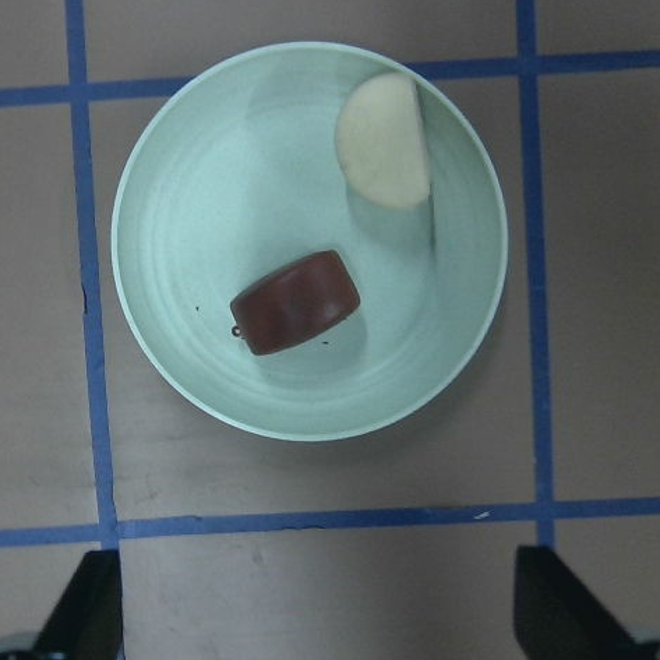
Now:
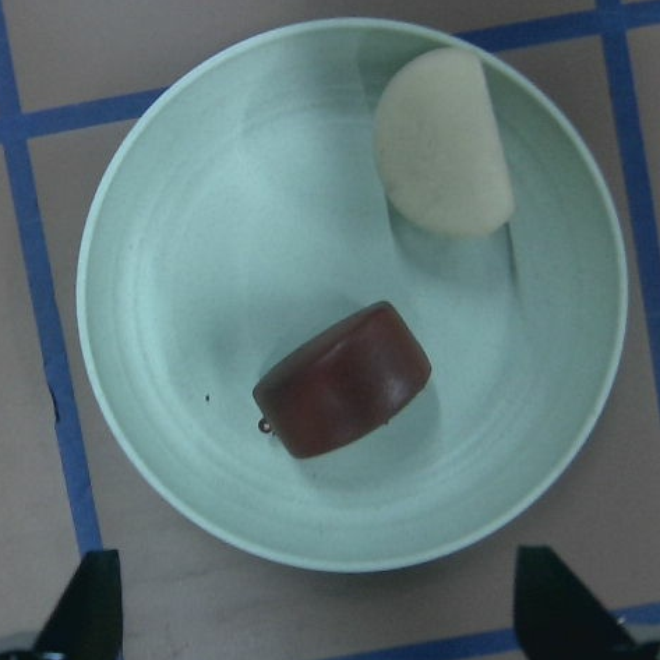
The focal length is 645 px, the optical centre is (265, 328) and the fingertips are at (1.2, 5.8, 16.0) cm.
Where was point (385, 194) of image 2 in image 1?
[342, 172]
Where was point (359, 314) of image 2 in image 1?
[311, 255]
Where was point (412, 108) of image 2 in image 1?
[363, 112]
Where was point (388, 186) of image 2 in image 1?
[342, 166]
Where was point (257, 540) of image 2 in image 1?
[222, 412]
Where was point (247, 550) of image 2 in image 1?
[214, 416]
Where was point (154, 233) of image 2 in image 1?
[172, 182]
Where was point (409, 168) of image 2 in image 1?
[358, 154]
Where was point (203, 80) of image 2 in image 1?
[220, 74]
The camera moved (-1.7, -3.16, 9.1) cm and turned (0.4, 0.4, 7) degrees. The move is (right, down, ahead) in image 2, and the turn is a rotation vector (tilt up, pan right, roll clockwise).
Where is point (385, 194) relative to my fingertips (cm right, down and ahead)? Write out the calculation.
In image 1: (342, 172)
Lens distortion: small
Without the rotation = (342, 172) rotated by (-0.4, -0.4, -7) degrees = (318, 169)
Shift in x = 318 − 385 = -67 px
Pixels from centre = 318 − 265 = 53 px
Depth = (focal length × move right − pixels from centre × move ahead) / shift = (645 × (-1.7) − 53 × 9.1) / (-67) = (-1096.5 − 482.3) / (-67) = -1578.8 / (-67) = 23.6 cm
Right of the camera = (x − centre x) × depth / focal length = (385 − 265) × 23.6 / 645 = 4.4 cm
Down from the camera = (y − centre y) × depth / focal length = (194 − 328) × 23.6 / 645 = -4.9 cm
From the fingertips = (right, down, depth) − fingertips = (4.4, -4.9, 23.6) − (1.2, 5.8, 16.0) = (3.2, -10.7, 7.6) cm
Between the fingers? no
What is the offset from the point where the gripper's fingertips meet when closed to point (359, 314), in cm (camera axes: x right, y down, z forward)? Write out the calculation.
In image 1: (311, 255)
Lens distortion: small
Without the rotation = (311, 255) rotated by (-0.4, -0.4, -7) degrees = (298, 255)
Shift in x = 298 − 359 = -61 px
Pixels from centre = 298 − 265 = 33 px
Depth = (focal length × move right − pixels from centre × move ahead) / shift = (645 × (-1.7) − 33 × 9.1) / (-61) = (-1096.5 − 300.3) / (-61) = -1396.8 / (-61) = 22.9 cm
Right of the camera = (x − centre x) × depth / focal length = (359 − 265) × 22.9 / 645 = 3.3 cm
Down from the camera = (y − centre y) × depth / focal length = (314 − 328) × 22.9 / 645 = -0.5 cm
From the fingertips = (right, down, depth) − fingertips = (3.3, -0.5, 22.9) − (1.2, 5.8, 16.0) = (2.1, -6.3, 6.9) cm
Between the fingers? no
